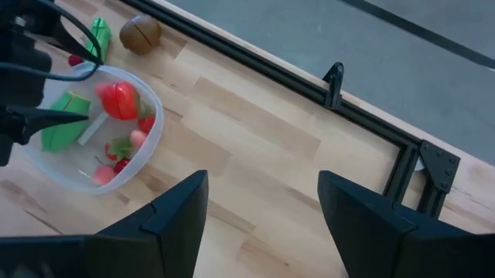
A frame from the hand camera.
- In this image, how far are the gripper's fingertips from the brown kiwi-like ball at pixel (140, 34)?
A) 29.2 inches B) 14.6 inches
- B) 14.6 inches
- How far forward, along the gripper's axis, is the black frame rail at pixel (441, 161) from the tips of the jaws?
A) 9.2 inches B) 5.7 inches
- A) 9.2 inches
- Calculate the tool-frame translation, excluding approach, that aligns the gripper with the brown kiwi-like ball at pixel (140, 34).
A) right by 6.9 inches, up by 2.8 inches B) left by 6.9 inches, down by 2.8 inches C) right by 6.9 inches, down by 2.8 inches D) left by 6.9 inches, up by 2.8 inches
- D) left by 6.9 inches, up by 2.8 inches
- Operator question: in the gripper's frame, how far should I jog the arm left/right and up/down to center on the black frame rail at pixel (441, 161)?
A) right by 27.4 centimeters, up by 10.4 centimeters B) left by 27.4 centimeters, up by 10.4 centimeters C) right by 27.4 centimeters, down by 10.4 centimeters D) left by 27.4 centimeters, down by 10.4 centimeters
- C) right by 27.4 centimeters, down by 10.4 centimeters
